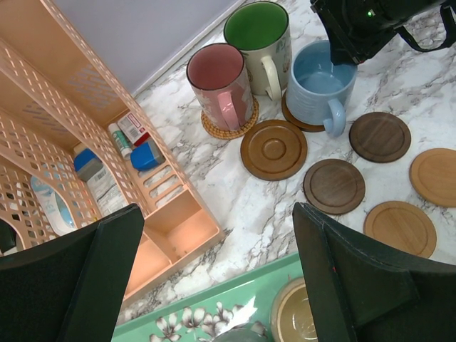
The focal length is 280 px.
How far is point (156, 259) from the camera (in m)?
0.41
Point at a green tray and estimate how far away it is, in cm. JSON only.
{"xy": [221, 308], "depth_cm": 39.3}
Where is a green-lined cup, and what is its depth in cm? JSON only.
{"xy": [257, 28], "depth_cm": 47.8}
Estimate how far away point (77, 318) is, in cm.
8.6
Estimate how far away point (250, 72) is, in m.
0.45
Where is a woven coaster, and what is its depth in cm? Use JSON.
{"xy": [211, 128], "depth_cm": 50.4}
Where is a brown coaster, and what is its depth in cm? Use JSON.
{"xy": [335, 187], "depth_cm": 42.2}
